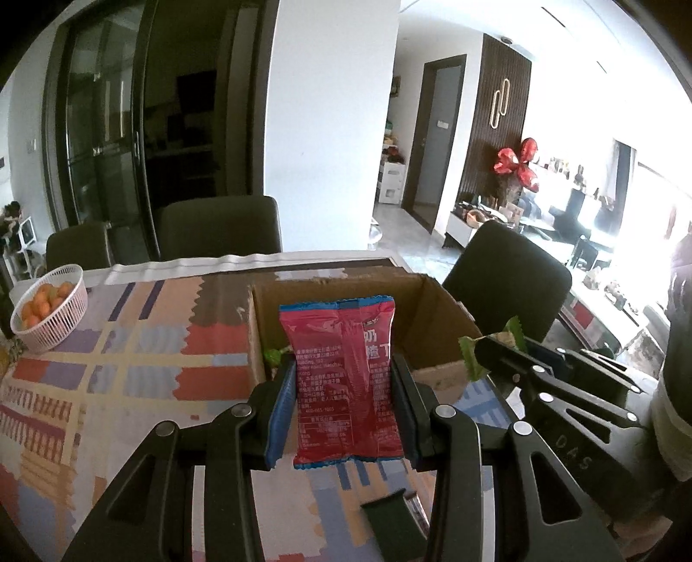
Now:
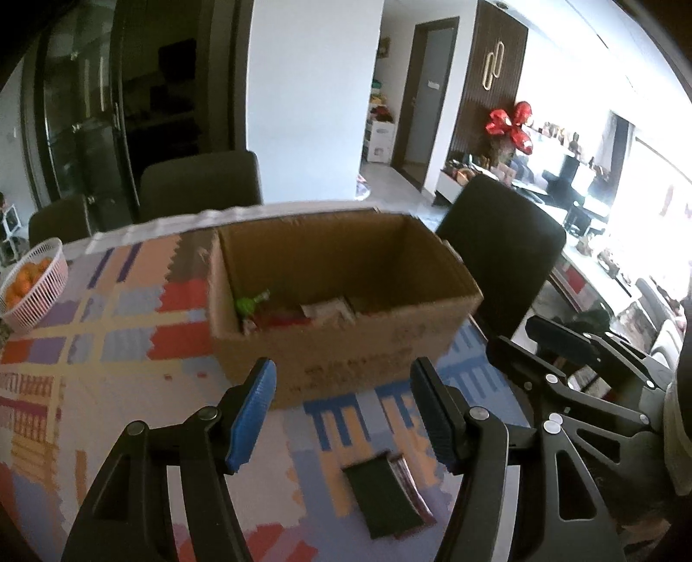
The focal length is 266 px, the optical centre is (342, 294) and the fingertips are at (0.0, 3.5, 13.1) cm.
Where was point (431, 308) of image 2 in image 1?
[447, 366]
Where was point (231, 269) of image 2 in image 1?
[261, 322]
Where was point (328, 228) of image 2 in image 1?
[352, 288]
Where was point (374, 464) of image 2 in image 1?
[391, 501]
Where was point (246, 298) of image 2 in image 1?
[273, 350]
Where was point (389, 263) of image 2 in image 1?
[406, 319]
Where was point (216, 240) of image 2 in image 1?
[250, 298]
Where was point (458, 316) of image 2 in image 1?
[470, 372]
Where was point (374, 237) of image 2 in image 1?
[394, 298]
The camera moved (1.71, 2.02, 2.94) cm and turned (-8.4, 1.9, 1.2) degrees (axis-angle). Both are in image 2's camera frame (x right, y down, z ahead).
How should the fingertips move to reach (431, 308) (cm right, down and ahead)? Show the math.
In image 1: (447, 366)
Lens distortion: too large to triangulate
Depth ~ 20.0 cm
Right of the camera ~ 6.9 cm
Down from the camera ~ 1.1 cm
Offset = (right, down, depth) - fingertips = (6.9, 1.1, 20.0) - (0.0, 3.5, 13.1) = (6.9, -2.4, 6.9) cm
Would the fingertips close on that exact spot? no
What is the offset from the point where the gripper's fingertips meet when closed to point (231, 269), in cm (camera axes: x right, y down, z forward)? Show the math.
In image 1: (261, 322)
Lens distortion: too large to triangulate
Depth ~ 28.7 cm
Right of the camera ~ -12.9 cm
Down from the camera ~ -2.9 cm
Offset = (right, down, depth) - fingertips = (-12.9, -2.9, 28.7) - (0.0, 3.5, 13.1) = (-12.9, -6.4, 15.6) cm
Would the fingertips close on that exact spot? no
